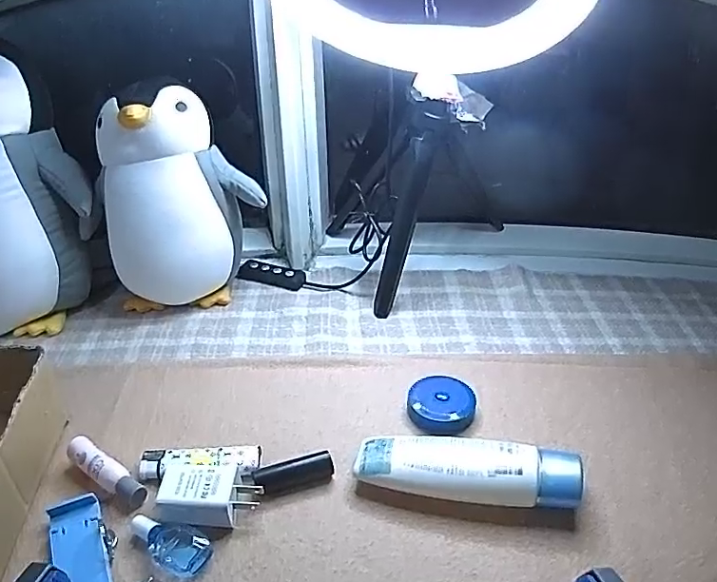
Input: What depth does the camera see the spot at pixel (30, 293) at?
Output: 49.2 centimeters
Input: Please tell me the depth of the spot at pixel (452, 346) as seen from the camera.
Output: 48.7 centimeters
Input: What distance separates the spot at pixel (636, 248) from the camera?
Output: 63.7 centimeters
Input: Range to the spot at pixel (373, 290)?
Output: 56.5 centimeters
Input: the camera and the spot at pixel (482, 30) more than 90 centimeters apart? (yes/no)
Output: no
